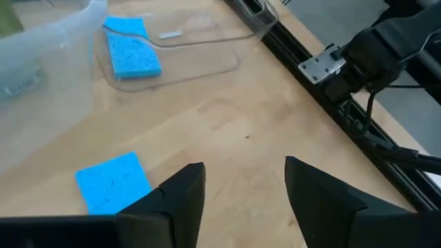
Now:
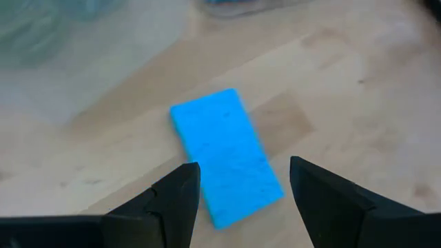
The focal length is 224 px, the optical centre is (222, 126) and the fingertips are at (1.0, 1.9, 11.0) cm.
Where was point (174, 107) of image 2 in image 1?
[80, 172]
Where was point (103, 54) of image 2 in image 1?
[16, 130]
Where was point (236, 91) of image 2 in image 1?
[135, 155]
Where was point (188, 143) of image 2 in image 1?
[88, 201]
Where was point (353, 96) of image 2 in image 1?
[239, 149]
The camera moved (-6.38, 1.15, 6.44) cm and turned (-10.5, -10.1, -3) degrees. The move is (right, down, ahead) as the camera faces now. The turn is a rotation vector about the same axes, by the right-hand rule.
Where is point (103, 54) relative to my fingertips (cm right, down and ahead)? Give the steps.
In image 1: (16, 130)
Lens distortion: small
With the camera's turn undone = (16, 130) rotated by (10.5, 10.1, 3) degrees = (78, 82)
Shift in y = 82 - 54 = 28 px
Pixels from centre = 82 - 126 = -44 px
Depth = (focal length × move down - pixels from centre × move ahead) / shift = (224 × 1.15 - (-44) × 6.44) / 28 = (257.6 - (-283.36)) / 28 = 540.96 / 28 = 19.3 cm
Right of the camera ≈ -10.4 cm
Down from the camera ≈ -6.3 cm
Offset = (right, down, depth) - fingertips = (-10.4, -6.3, 19.3) - (1.0, 1.9, 11.0) = (-11.4, -8.2, 8.3) cm
If I closed now, would that point be between the fingertips? no
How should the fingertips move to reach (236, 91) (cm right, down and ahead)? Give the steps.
In image 1: (135, 155)
Lens distortion: small
With the camera's turn undone = (135, 155) rotated by (10.5, 10.1, 3) degrees = (178, 110)
Shift in x = 178 - 236 = -58 px
Pixels from centre = 178 - 222 = -44 px
Depth = (focal length × move right - pixels from centre × move ahead) / shift = (224 × (-6.38) - (-44) × 6.44) / (-58) = (-1429.12 - (-283.36)) / (-58) = -1145.76 / (-58) = 19.8 cm
Right of the camera = (x - centre x) × depth / focal length = (236 - 222) × 19.8 / 224 = 1.2 cm
Down from the camera = (y - centre y) × depth / focal length = (91 - 126) × 19.8 / 224 = -3.1 cm
Offset = (right, down, depth) - fingertips = (1.2, -3.1, 19.8) - (1.0, 1.9, 11.0) = (0.2, -5.0, 8.8) cm
If I closed now, would that point be between the fingertips? no
